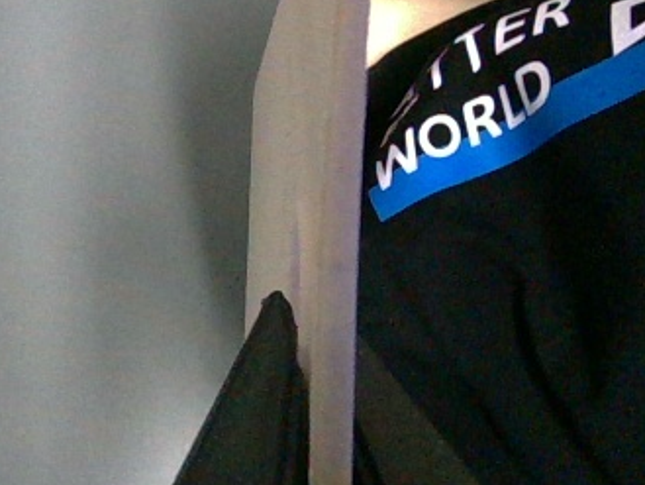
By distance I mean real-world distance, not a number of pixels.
the point at <616, 362> / the point at <251, 458> distance: 182 millimetres
the point at <581, 73> z distance from camera: 242 millimetres
depth offset the point at <69, 163> relative to the point at <453, 81>: 154 millimetres
camera depth of the point at <361, 444>: 76 millimetres
relative depth the point at <616, 362> wrt the point at <251, 458>: 159 millimetres
camera depth of the point at <495, 230>: 259 millimetres
distance the point at <69, 163> to the point at <453, 81>: 235 millimetres
